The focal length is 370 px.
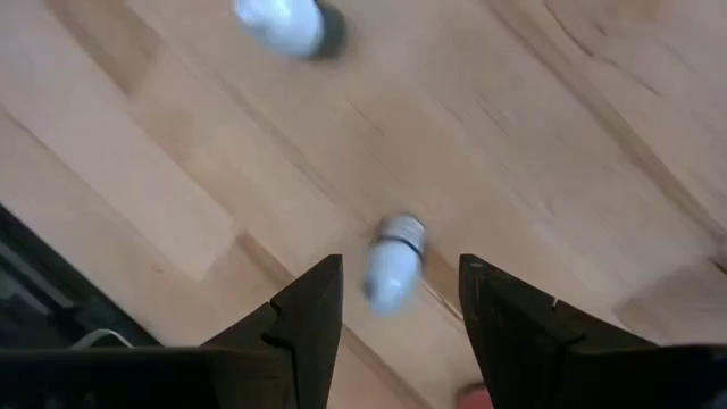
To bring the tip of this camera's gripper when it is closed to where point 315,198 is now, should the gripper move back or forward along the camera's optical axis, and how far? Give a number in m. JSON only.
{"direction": "forward", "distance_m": 0.038}

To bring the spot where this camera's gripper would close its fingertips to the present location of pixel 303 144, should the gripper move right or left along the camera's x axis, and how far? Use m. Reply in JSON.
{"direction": "left", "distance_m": 0.036}

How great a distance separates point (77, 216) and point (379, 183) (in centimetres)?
15.4

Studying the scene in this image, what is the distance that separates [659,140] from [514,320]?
0.086 m

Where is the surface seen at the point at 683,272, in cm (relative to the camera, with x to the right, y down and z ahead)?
(10.8, 2.3, 12.5)

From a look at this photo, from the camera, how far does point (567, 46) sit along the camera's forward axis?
0.363ft

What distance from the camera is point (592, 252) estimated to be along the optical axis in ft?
0.425

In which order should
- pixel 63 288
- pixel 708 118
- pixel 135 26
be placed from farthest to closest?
pixel 63 288, pixel 135 26, pixel 708 118

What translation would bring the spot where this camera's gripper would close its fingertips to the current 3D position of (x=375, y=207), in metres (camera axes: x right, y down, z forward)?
(-0.008, -0.018, 0.033)

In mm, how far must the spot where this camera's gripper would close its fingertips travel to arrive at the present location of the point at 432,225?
35

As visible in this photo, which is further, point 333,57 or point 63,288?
point 63,288

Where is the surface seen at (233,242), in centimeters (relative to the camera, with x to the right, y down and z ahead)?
(-6.0, 1.6, 16.3)

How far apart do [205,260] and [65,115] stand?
0.088m

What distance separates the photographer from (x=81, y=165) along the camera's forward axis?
168mm

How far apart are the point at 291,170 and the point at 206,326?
9.8 centimetres

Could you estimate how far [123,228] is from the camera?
0.175 m

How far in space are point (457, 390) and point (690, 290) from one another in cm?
9.6

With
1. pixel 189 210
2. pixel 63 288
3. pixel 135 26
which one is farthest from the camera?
pixel 63 288

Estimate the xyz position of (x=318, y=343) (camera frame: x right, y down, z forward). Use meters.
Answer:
(-0.010, 0.028, 0.074)

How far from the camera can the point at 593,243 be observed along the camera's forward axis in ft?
0.422

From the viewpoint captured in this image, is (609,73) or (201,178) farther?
(201,178)

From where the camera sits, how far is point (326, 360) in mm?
83

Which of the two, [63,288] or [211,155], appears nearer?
[211,155]

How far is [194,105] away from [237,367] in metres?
0.133

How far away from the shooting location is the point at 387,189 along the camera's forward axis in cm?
13.9

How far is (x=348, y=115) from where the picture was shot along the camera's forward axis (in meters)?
0.133

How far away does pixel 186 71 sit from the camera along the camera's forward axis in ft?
0.464
